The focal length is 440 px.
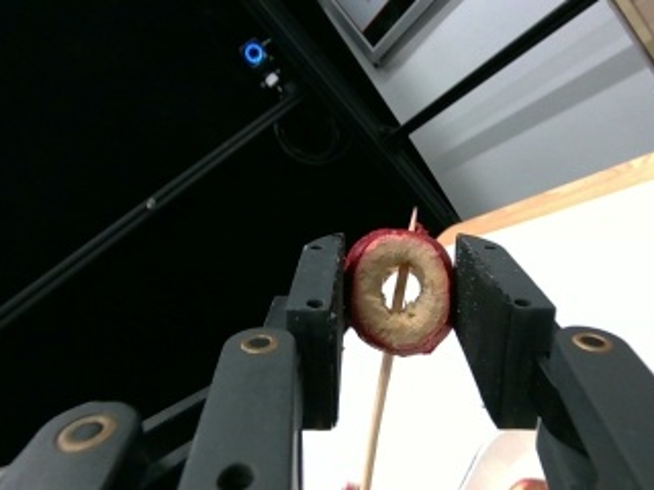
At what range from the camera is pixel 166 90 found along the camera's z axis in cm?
141.1

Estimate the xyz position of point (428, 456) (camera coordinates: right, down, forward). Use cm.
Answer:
(6.7, 13.9, 28.6)

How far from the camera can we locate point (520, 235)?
1.444 ft

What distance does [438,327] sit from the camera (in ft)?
0.316

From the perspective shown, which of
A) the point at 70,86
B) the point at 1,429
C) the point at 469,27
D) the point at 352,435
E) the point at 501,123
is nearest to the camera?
the point at 352,435

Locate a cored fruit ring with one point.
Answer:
(401, 292)

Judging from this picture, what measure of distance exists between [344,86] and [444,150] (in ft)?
1.774

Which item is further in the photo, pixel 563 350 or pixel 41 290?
pixel 41 290

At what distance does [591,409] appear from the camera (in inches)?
2.08

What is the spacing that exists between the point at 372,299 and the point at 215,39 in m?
1.628

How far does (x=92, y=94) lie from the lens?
1.310m

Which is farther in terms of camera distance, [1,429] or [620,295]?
[1,429]

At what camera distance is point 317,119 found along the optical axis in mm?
1615

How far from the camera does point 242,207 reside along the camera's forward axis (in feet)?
4.777

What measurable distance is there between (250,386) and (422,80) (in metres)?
1.749

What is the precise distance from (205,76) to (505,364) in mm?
1573

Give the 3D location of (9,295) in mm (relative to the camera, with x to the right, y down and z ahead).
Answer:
(-778, 124, 1148)

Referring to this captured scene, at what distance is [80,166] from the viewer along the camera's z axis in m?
1.267
